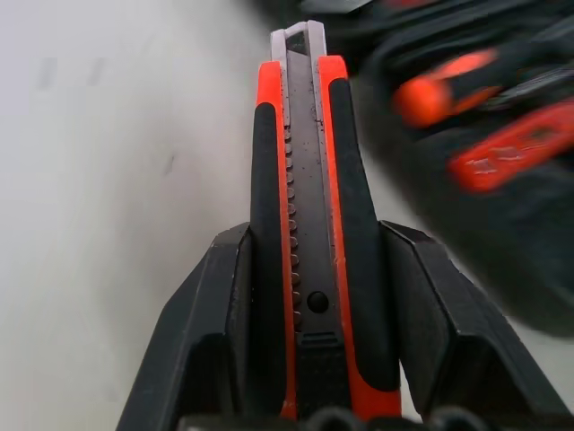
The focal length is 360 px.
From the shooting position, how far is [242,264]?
3.09 inches

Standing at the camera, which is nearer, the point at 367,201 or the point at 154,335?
the point at 154,335

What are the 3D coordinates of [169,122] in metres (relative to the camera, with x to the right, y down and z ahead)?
(-0.050, -0.040, 0.153)

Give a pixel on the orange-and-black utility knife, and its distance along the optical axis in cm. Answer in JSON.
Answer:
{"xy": [300, 216], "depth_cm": 9.8}

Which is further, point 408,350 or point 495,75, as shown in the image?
point 495,75

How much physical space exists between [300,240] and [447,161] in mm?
76

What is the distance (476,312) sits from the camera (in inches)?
2.39

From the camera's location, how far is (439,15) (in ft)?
0.530

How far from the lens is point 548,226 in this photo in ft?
0.433

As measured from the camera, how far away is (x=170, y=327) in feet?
0.206

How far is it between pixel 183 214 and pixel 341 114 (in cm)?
6.6

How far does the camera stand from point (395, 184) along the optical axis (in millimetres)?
148

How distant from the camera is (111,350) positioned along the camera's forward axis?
11.0cm

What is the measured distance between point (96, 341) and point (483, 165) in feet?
0.494

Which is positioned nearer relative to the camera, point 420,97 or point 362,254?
point 362,254

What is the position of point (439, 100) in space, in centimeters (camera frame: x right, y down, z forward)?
(6.3, -4.7, 14.4)

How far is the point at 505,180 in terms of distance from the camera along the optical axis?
13.3 cm

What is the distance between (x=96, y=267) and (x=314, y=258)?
8.0cm
